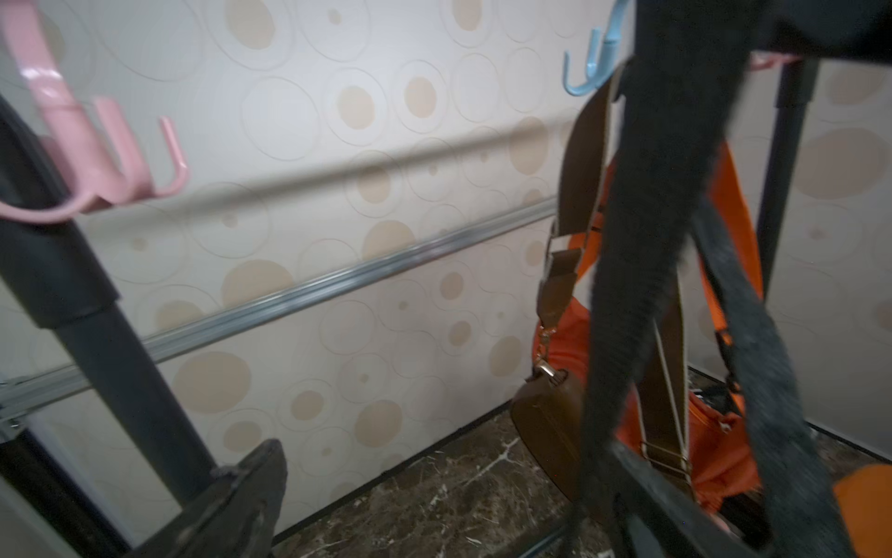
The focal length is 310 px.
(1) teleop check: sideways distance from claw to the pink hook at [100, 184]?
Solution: That's 0.129 m to the left.
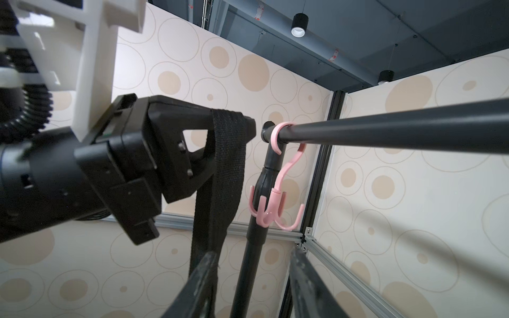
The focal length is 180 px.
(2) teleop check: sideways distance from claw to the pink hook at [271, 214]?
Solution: That's 0.019 m to the right.
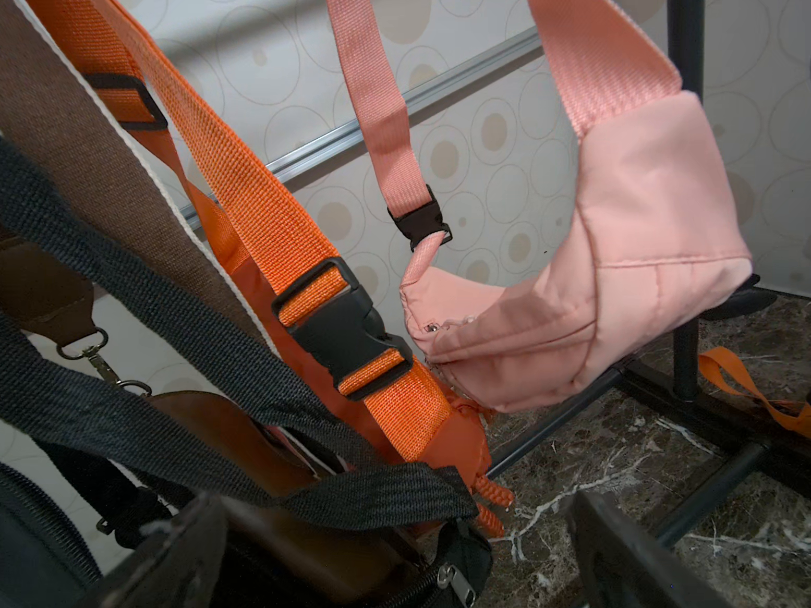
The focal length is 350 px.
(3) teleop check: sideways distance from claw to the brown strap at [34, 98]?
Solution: That's 0.121 m to the left.
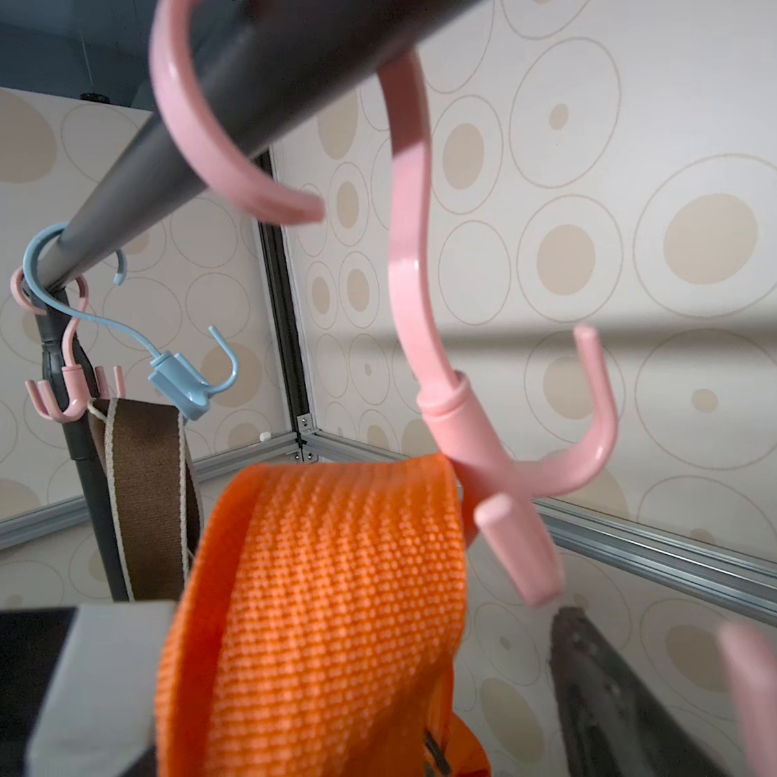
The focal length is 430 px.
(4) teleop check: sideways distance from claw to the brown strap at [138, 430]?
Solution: That's 0.155 m to the left.
